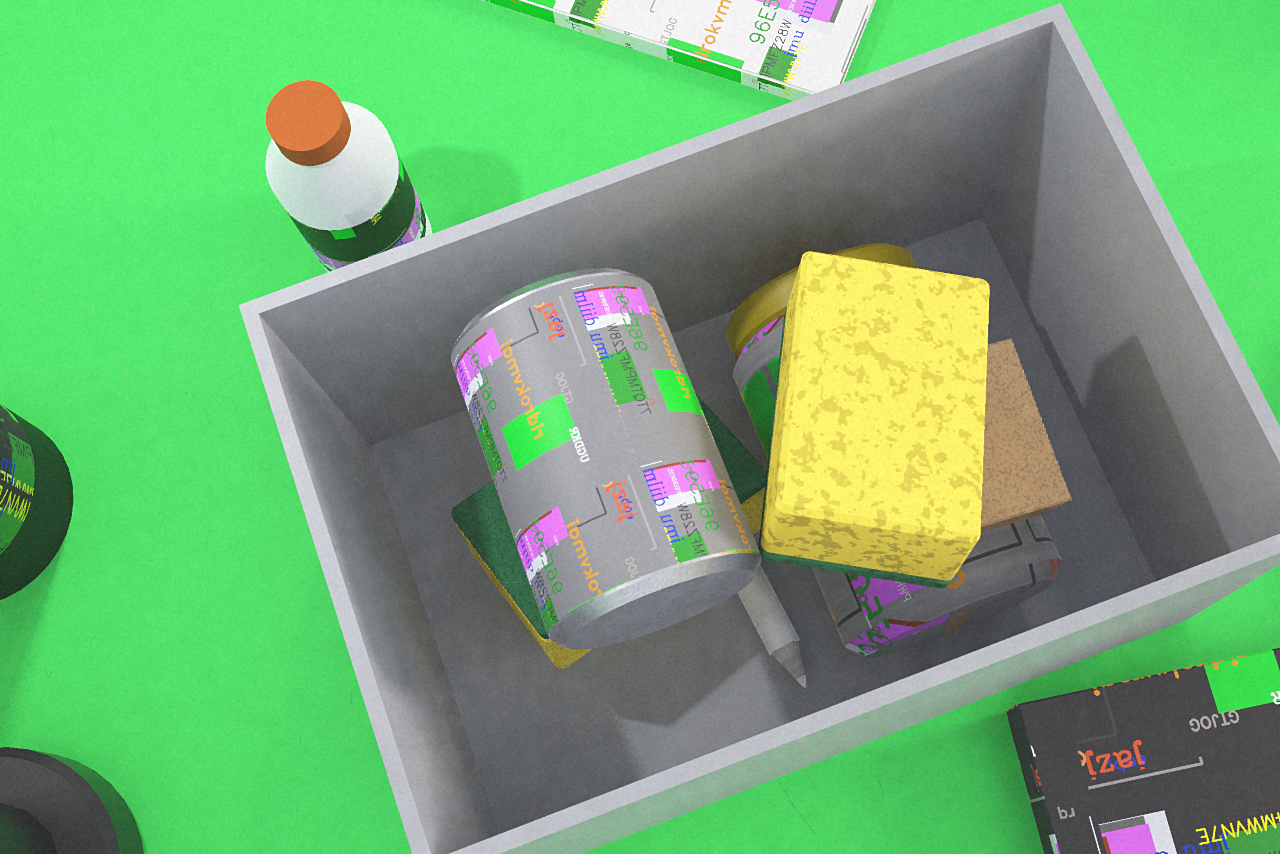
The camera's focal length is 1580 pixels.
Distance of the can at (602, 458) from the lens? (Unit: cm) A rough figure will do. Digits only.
49
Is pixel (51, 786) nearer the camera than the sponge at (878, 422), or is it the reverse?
sponge at (878, 422)
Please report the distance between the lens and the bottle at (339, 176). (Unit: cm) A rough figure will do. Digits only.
62
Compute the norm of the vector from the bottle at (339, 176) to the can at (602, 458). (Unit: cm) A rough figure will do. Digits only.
20
